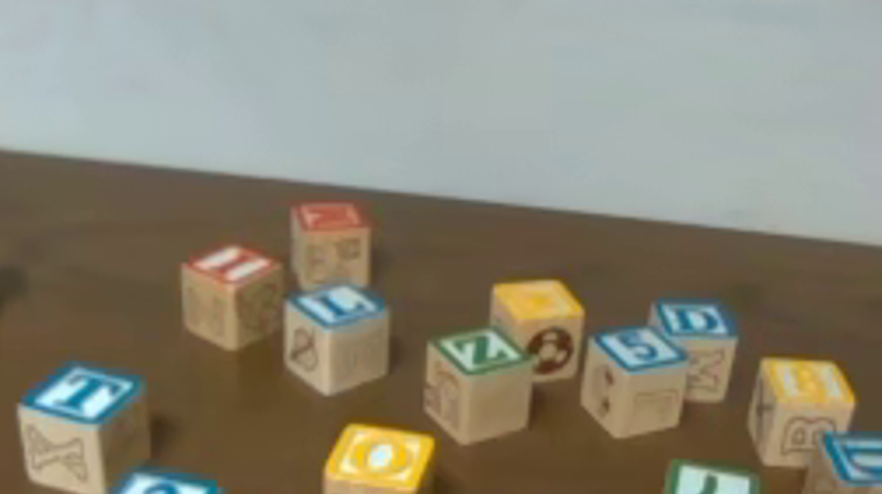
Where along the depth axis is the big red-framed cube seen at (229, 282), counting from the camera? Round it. Close to 18 in.
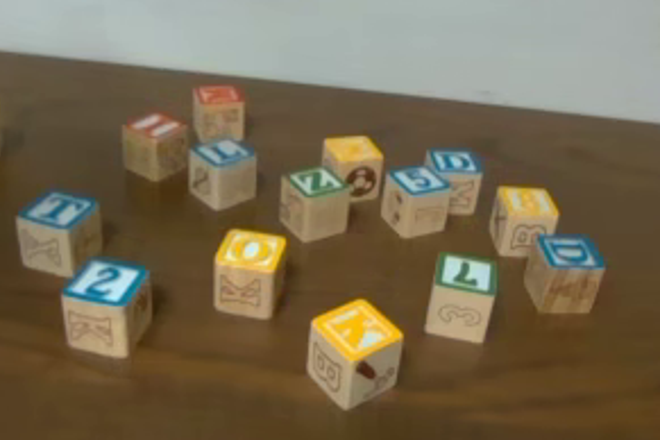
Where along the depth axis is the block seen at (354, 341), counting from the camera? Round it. Close to 12 in.
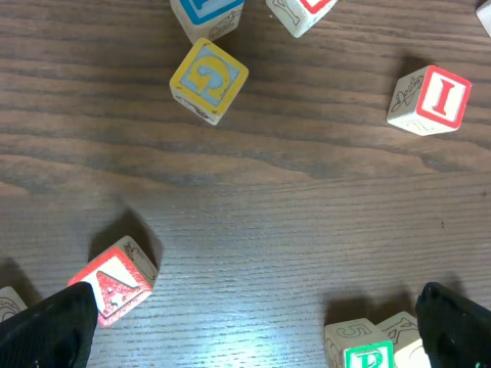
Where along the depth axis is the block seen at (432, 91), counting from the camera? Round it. Close to 7 in.
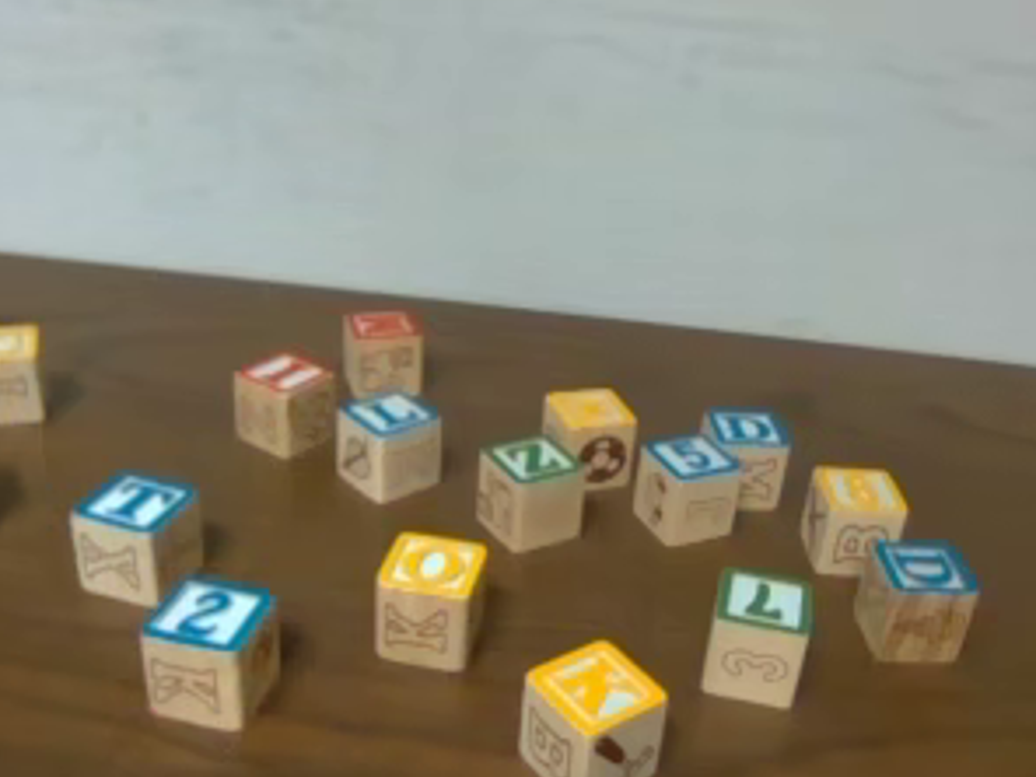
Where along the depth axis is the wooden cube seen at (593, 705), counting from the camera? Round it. Close to 12 in.
